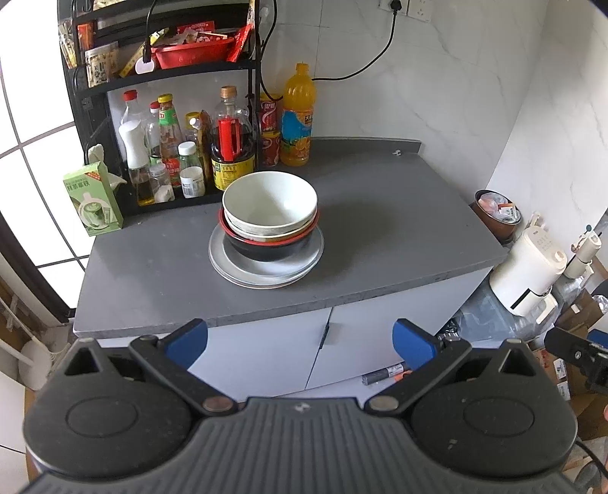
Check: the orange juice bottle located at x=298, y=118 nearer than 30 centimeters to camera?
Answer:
No.
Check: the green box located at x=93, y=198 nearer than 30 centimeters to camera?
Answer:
No.
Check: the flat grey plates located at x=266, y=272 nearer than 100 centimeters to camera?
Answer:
Yes.
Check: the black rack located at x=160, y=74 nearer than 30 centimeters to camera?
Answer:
No.
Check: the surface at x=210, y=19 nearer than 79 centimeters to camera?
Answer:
Yes.
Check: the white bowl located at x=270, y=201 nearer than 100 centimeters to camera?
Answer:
Yes.
